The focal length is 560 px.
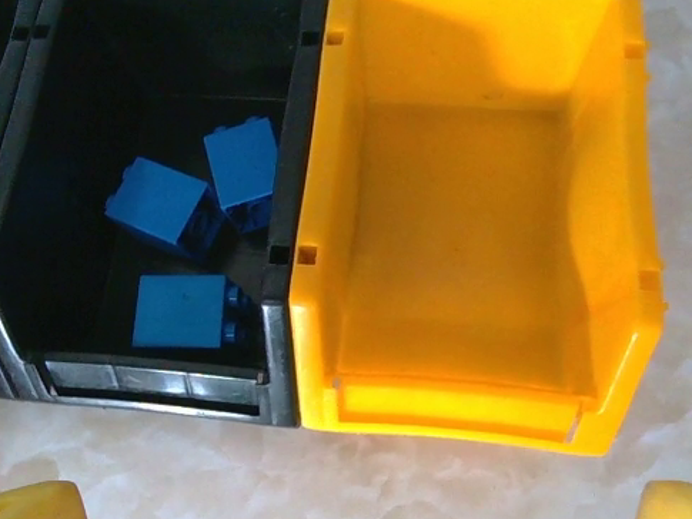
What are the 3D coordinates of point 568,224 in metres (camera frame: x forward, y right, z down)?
(0.244, 0.097, -0.015)

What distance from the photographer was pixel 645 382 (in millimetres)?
243

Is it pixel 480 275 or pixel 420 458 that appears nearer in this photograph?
pixel 420 458

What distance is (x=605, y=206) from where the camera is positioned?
20.7 centimetres

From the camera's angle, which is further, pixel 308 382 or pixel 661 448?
pixel 661 448

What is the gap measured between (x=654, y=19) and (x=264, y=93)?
212mm

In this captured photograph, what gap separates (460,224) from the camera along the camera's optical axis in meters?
0.27

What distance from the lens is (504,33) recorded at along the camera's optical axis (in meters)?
0.24

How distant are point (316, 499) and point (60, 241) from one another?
158 mm

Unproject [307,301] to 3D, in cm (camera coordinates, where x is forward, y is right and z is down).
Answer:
(18.8, -1.3, 1.4)

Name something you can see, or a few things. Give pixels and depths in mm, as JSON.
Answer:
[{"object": "empty yellow-orange plastic bin", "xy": [458, 414], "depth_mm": 211}]

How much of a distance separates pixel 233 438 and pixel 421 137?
0.567 ft

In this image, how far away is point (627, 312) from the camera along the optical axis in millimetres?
183

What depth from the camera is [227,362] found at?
9.45 inches

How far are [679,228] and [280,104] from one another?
210 millimetres

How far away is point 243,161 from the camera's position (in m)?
0.26

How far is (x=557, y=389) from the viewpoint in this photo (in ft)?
0.79
